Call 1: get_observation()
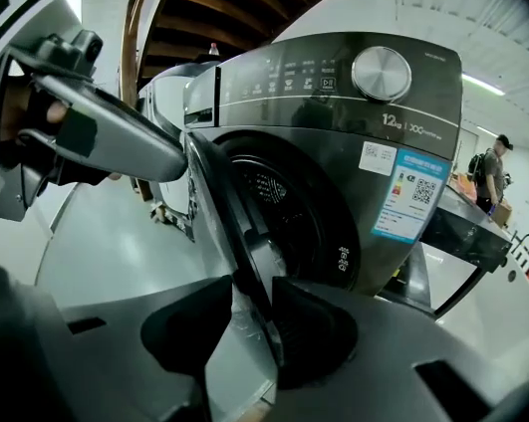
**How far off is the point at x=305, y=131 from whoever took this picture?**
0.192 meters.

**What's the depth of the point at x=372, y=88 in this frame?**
0.115 meters.

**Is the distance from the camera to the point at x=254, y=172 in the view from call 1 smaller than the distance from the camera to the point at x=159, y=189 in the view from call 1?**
Yes.

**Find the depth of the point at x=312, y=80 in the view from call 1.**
0.156 meters.

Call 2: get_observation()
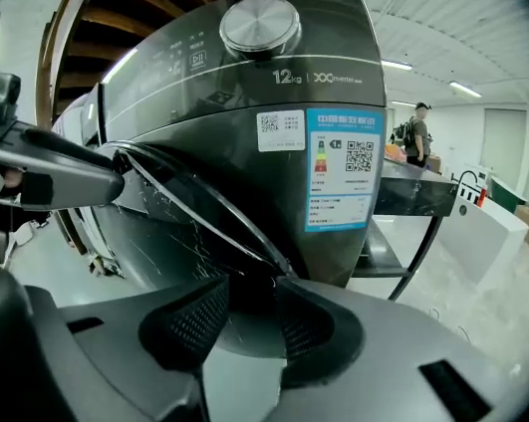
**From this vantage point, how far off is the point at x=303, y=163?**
0.125 meters.

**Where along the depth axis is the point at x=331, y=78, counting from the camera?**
0.094 meters.

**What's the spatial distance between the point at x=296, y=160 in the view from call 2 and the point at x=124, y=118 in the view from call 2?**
0.237 meters.

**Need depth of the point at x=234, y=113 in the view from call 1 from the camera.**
0.253 meters.

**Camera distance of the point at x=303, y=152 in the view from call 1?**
0.206 meters.

